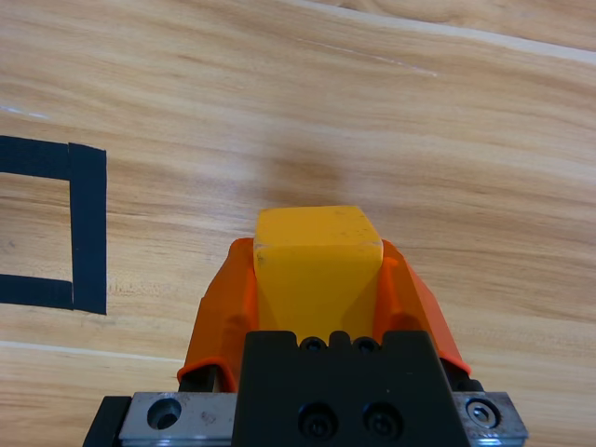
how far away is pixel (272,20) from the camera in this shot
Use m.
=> Estimated at 0.179 m.
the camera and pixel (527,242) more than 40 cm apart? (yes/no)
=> no
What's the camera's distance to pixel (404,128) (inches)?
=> 7.8 in, roughly.
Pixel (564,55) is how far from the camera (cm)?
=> It's 18.9 cm away.
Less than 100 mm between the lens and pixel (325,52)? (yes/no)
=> no
